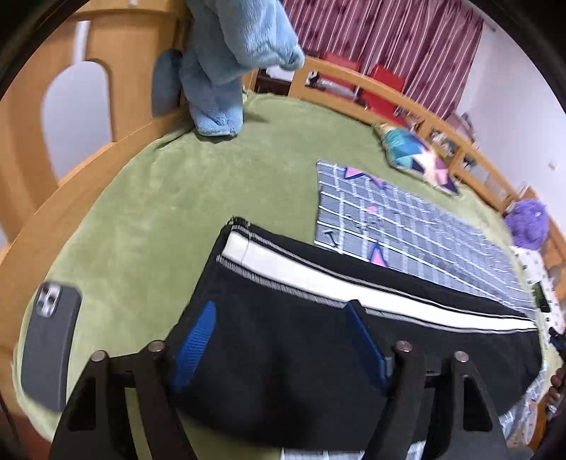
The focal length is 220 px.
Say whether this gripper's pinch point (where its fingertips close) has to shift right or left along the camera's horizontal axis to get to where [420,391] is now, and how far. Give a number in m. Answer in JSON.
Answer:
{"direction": "right", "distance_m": 0.045}

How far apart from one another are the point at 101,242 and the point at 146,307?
11.2 centimetres

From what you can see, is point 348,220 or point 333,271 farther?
point 348,220

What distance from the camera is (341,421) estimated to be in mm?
148

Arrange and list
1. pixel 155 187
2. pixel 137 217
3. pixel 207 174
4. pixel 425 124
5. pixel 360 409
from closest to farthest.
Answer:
pixel 360 409, pixel 137 217, pixel 155 187, pixel 207 174, pixel 425 124

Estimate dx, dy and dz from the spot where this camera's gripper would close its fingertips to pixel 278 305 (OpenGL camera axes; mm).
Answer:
(-1, -25, -83)

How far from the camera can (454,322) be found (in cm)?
25.7

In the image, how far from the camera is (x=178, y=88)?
0.387 metres

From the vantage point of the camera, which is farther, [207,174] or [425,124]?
[425,124]

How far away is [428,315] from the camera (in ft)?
0.842

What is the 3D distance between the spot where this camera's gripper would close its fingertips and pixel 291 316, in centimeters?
8.8

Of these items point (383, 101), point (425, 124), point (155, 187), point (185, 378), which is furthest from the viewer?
point (383, 101)

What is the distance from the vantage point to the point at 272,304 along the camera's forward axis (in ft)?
0.695

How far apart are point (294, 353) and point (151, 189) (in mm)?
305

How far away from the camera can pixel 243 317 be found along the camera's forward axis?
0.196 meters

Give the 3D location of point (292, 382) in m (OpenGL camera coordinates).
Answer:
(0.012, -0.121, -0.167)

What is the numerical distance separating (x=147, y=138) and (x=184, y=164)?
0.117m

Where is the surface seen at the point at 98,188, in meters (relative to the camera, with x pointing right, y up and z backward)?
(-0.292, 0.093, -0.253)

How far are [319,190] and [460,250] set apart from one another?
1.299 feet

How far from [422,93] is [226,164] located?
2.489 metres

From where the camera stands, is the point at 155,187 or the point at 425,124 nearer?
the point at 155,187

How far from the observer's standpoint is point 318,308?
0.734 feet

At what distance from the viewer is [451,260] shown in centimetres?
36.7

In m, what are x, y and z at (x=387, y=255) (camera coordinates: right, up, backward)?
(0.176, -0.016, -0.327)

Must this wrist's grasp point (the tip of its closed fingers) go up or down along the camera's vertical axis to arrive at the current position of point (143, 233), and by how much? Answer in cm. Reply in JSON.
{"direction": "up", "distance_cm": 5.1}

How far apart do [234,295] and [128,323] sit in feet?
0.371

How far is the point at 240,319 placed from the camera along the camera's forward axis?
0.194 m
